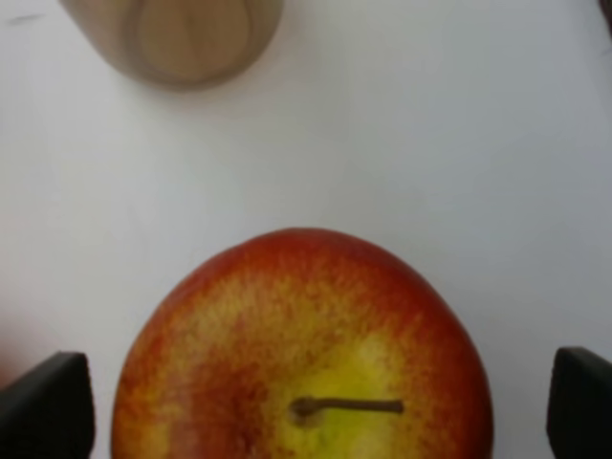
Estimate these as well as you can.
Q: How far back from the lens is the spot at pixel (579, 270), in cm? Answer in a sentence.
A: The depth of the spot at pixel (579, 270) is 17.1 centimetres.
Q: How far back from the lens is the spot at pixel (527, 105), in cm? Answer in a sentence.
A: The depth of the spot at pixel (527, 105) is 18.4 centimetres.
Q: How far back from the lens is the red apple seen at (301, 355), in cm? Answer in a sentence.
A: The depth of the red apple seen at (301, 355) is 10.4 centimetres.
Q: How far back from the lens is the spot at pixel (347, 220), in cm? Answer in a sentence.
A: The depth of the spot at pixel (347, 220) is 17.5 centimetres.
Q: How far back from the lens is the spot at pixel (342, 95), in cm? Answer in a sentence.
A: The depth of the spot at pixel (342, 95) is 18.5 centimetres.
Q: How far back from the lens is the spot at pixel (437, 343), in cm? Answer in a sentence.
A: The depth of the spot at pixel (437, 343) is 10.6 centimetres.
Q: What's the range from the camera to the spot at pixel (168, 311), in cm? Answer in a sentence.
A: Along the camera's viewing axis, the spot at pixel (168, 311) is 10.7 centimetres out.
